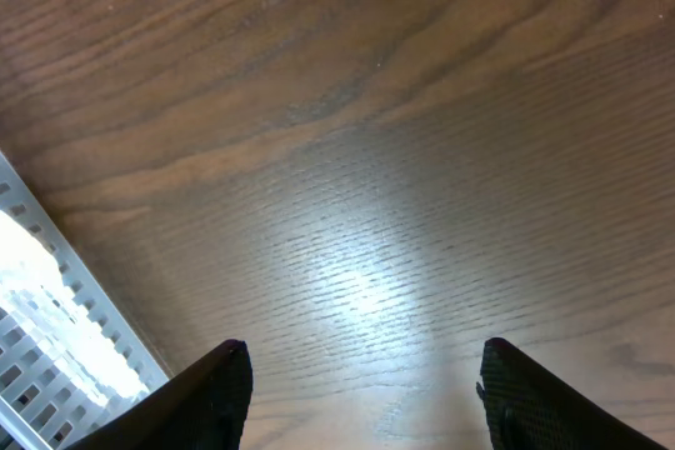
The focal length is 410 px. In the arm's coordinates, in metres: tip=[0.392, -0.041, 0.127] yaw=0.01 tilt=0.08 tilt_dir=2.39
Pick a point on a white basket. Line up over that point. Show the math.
White basket: at (28, 411)
Where the gripper would land: (374, 194)
Offset right in the picture ≈ -0.166 m
Offset up in the picture ≈ -0.090 m
Picture right, in the arm's axes = (cos(yaw), sin(yaw)) = (cos(0.01), sin(0.01)) = (1.000, 0.010)
Picture up, in the arm's axes = (-sin(yaw), cos(yaw)) = (-0.010, 1.000)
Move = offset right × picture right + offset up × picture up = -0.166 × (1.000, 0.010) + (-0.090) × (-0.010, 1.000) = (-0.165, -0.092) m
Target = tip + move = (0.392, -0.041) + (-0.165, -0.092) = (0.227, -0.133) m
Distance to move = √((-0.165)² + (-0.092)²) = 0.189 m
Lined up before moving (within 0.02 m)? 0.189 ≥ 0.02, so no
